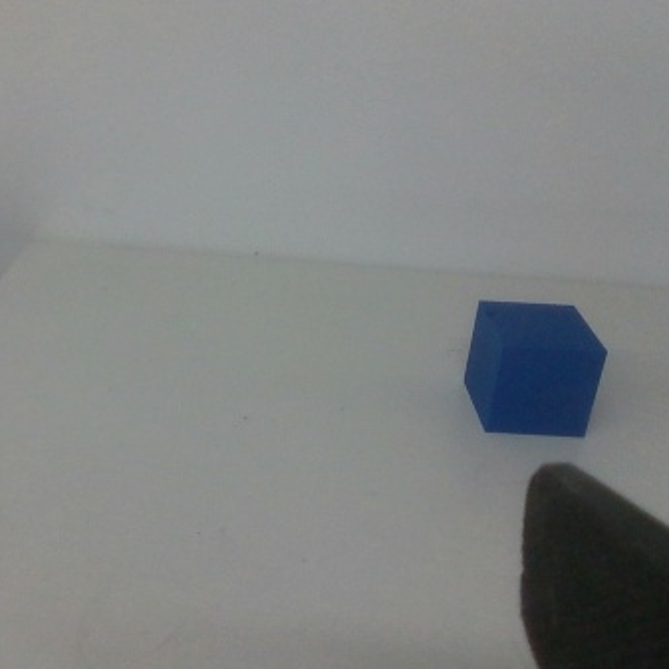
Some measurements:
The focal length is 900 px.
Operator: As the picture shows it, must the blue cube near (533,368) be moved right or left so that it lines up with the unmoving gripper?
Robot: Left.
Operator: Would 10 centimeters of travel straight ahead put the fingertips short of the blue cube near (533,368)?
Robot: Yes.
